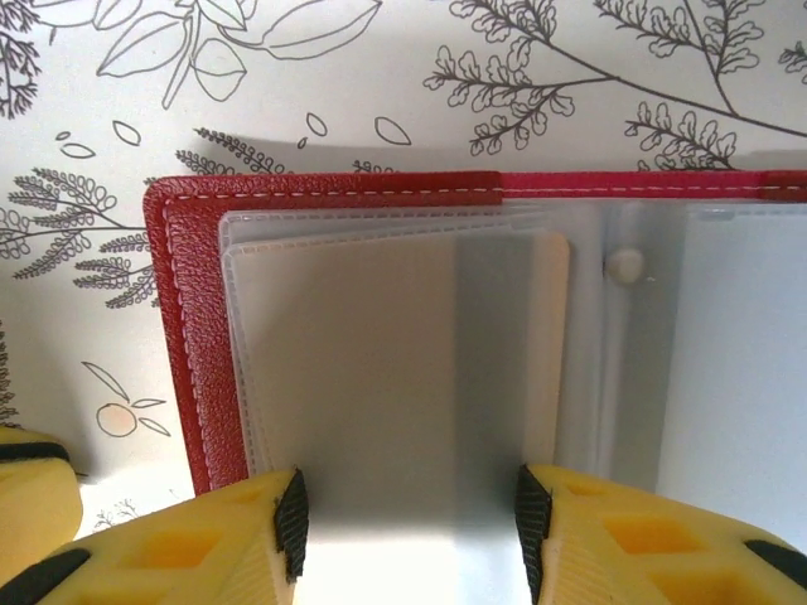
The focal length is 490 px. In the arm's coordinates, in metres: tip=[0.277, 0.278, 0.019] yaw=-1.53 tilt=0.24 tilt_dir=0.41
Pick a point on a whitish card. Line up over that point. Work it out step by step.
Whitish card: pixel (377, 367)
Where the gripper would land: (413, 489)
Offset right in the picture: about -0.006 m
Offset up in the picture: about 0.025 m
Picture right, in the arm's axes = (cos(yaw), sin(yaw)) = (cos(-1.53), sin(-1.53)) = (0.041, -0.999)
Picture up, in the arm's axes = (-sin(yaw), cos(yaw)) = (0.999, 0.041)
Move = offset right * picture right + offset up * picture up = -0.006 * (0.041, -0.999) + 0.025 * (0.999, 0.041) = (0.025, 0.007) m
Goal = tip + move = (0.277, 0.278) + (0.025, 0.007) = (0.302, 0.285) m
Distance to move = sqrt(0.025^2 + 0.007^2) = 0.026 m
Lined up before moving (within 0.02 m)? 0.026 >= 0.02, so no
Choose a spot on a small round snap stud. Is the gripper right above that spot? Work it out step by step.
Small round snap stud: pixel (624, 266)
Where the gripper would land: (413, 489)
Offset right in the picture: about 0.037 m
Offset up in the picture: about 0.043 m
Picture right, in the arm's axes = (cos(yaw), sin(yaw)) = (cos(-1.53), sin(-1.53)) = (0.041, -0.999)
Picture up, in the arm's axes = (-sin(yaw), cos(yaw)) = (0.999, 0.041)
Move = offset right * picture right + offset up * picture up = 0.037 * (0.041, -0.999) + 0.043 * (0.999, 0.041) = (0.044, -0.035) m
Goal = tip + move = (0.277, 0.278) + (0.044, -0.035) = (0.321, 0.243) m
Distance to move = sqrt(0.044^2 + (-0.035)^2) = 0.056 m
Lined up (within 0.02 m)? 0.056 >= 0.02, so no
